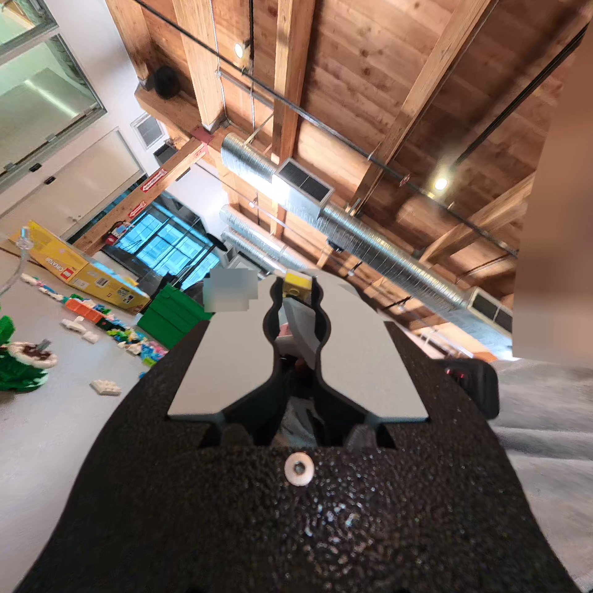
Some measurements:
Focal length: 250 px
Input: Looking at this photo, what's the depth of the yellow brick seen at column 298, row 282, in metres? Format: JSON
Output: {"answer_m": 0.13}
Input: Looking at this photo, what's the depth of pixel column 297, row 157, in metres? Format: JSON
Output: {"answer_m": 3.65}
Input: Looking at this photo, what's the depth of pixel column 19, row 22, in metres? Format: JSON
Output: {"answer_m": 2.58}
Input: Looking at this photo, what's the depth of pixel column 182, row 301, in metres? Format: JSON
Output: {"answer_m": 0.64}
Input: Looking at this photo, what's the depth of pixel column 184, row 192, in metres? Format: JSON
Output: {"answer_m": 4.97}
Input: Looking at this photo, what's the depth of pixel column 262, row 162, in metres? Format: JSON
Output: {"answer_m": 3.03}
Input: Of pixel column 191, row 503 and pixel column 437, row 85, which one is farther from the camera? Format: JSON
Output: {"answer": "pixel column 437, row 85"}
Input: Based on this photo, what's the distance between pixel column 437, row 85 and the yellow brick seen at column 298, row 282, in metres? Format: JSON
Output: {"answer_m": 2.82}
